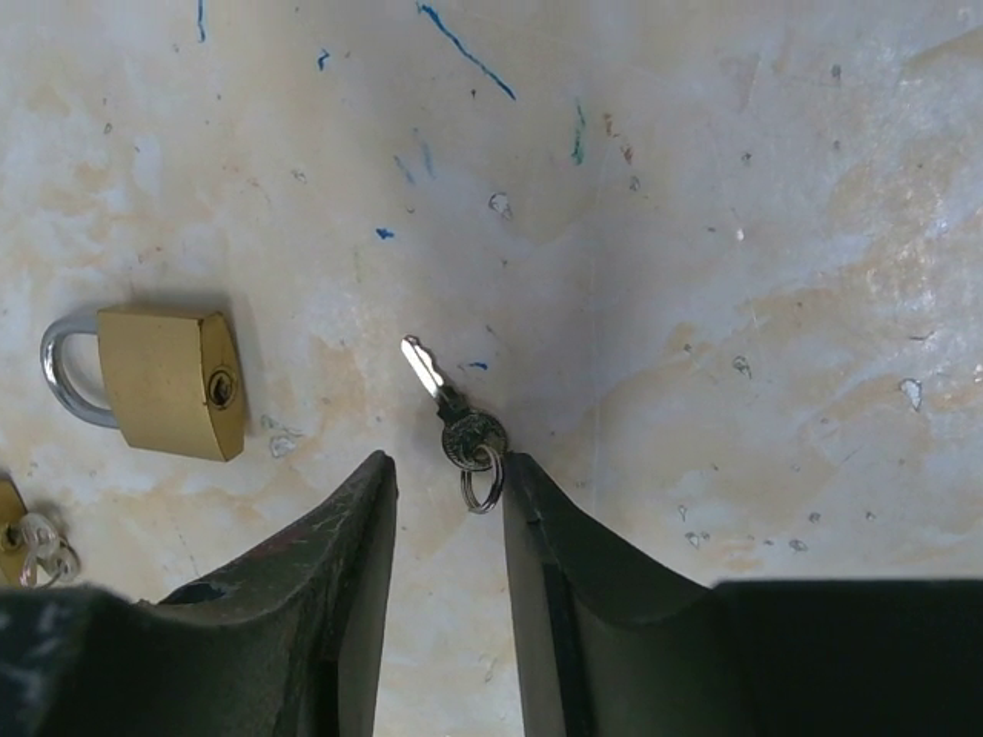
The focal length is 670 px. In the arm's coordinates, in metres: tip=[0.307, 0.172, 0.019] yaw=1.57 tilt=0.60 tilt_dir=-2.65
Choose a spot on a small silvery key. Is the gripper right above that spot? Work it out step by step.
Small silvery key: pixel (476, 444)
Going straight down, the gripper lands at: (457, 457)
Offset right in the image ≈ 0.004 m
Offset up in the image ≈ 0.004 m
Image right, in the arm's axes = (cos(yaw), sin(yaw)) = (cos(1.57), sin(1.57)) = (0.001, 1.000)
Image up, in the arm's axes = (-sin(yaw), cos(yaw)) = (-1.000, 0.001)
Move = offset right · image right + offset up · image up = 0.004 · (0.001, 1.000) + 0.004 · (-1.000, 0.001) = (-0.004, 0.004) m
Goal = tip + move = (0.307, 0.172) + (-0.004, 0.004) = (0.303, 0.176) m
Length of the move = √((-0.004)² + 0.004²) = 0.006 m
Lined up (within 0.02 m)? 0.006 < 0.02, so yes
